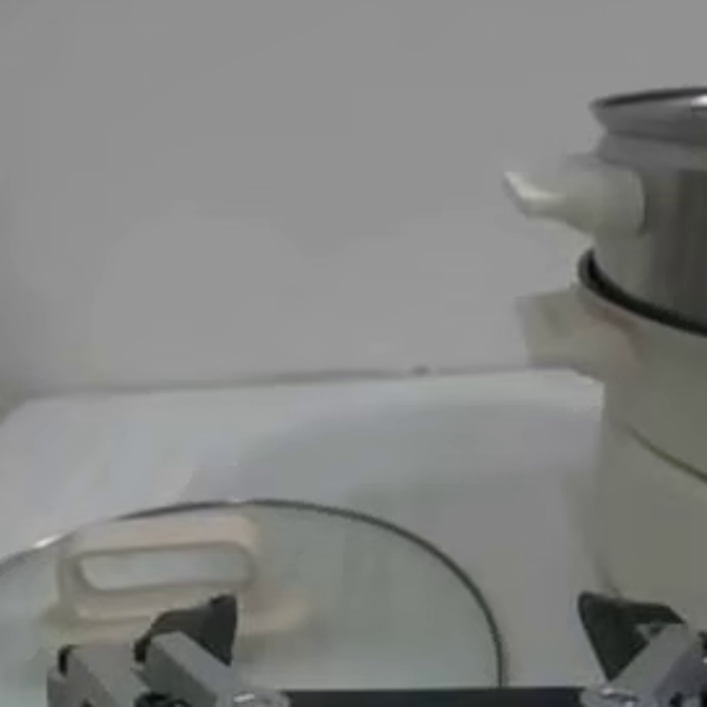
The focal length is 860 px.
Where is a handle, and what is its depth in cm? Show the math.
Pixel: (580, 193)
Edges: (508, 194), (643, 194)
Apparent size = 643 - 508 = 135 px
Physical size: about 5.0 cm
Distance = focal length * physical size / apparent size = 860 * 5.0 / 135 = 31.9 cm
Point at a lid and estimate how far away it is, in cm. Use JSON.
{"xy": [362, 606], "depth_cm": 40.8}
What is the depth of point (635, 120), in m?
0.302
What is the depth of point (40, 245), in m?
0.673
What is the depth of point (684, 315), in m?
0.304
